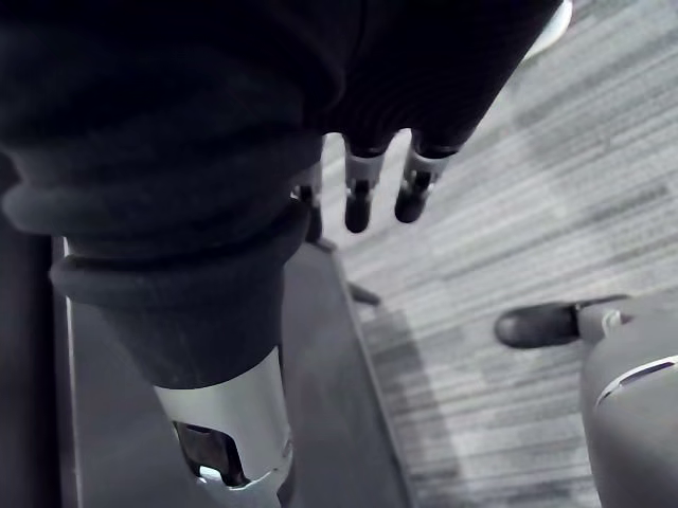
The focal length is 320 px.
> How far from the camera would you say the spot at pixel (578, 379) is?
about 0.494 m
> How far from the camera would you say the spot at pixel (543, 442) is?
about 0.505 m
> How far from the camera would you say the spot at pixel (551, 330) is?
about 0.513 m
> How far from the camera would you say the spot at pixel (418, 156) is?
about 0.118 m
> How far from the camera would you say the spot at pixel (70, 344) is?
about 0.158 m
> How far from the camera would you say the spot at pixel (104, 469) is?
about 0.150 m
